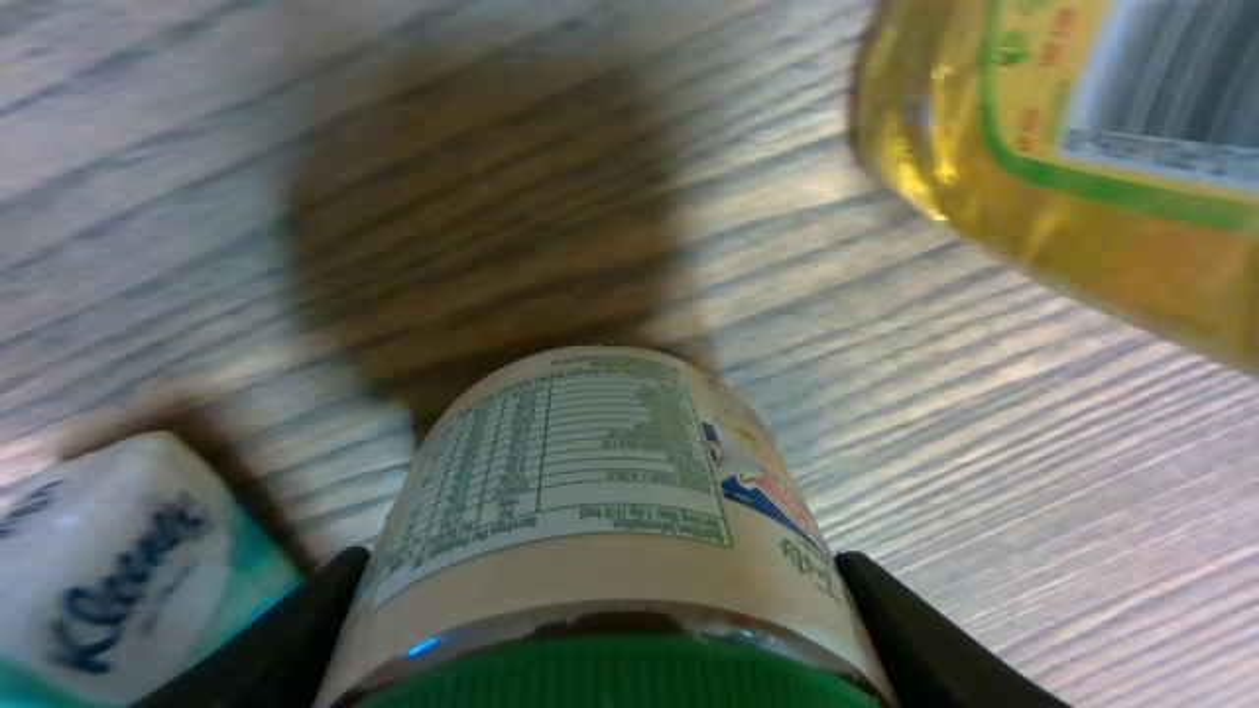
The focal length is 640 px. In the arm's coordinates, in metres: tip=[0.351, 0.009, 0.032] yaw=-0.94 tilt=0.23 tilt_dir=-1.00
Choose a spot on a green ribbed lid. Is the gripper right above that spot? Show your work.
Green ribbed lid: at (622, 669)
Spot straight below the gripper: (581, 447)
Offset right in the image ≈ -0.007 m (measured in the arm's xy plane; from this camera angle, the point appears right of the landing spot)
Offset up in the image ≈ 0.021 m (measured in the arm's xy plane; from this camera angle, the point appears below the landing spot)
Image right, in the arm's axes = (cos(yaw), sin(yaw)) = (cos(-0.94), sin(-0.94)) = (0.590, -0.808)
Image up, in the arm's axes = (-sin(yaw), cos(yaw)) = (0.808, 0.590)
Move = offset right × image right + offset up × image up = -0.007 × (0.590, -0.808) + 0.021 × (0.808, 0.590) = (0.013, 0.018) m
Goal = tip + move = (0.351, 0.009) + (0.013, 0.018) = (0.364, 0.027) m
Distance to move = √(0.013² + 0.018²) = 0.022 m
Lined up (within 0.02 m)? 0.022 ≥ 0.02, so no
